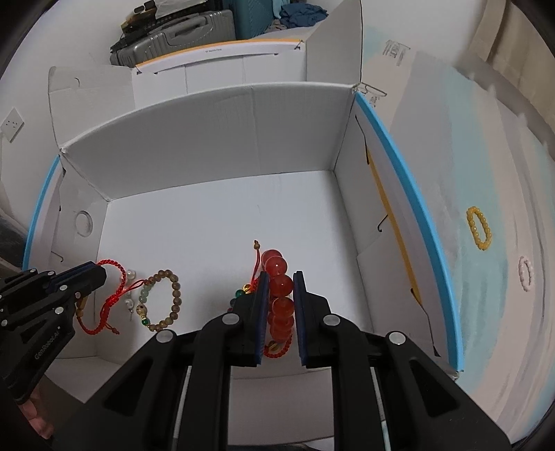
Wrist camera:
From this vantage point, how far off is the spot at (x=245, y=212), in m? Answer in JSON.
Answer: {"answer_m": 0.234}
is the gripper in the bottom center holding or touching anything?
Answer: It seems to be at the string of large red beads, with its fingers on or right in front of them.
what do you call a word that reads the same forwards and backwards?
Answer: It's called a palindrome, like "level".
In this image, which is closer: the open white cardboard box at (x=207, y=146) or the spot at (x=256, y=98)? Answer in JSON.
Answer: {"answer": "spot at (x=256, y=98)"}
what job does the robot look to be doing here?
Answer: moving bracelets into or out of a box
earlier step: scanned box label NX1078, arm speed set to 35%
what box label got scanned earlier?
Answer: NX1078
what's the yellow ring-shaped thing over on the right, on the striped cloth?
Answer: a yellow bracelet
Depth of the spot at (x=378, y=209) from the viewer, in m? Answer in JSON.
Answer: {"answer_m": 0.159}
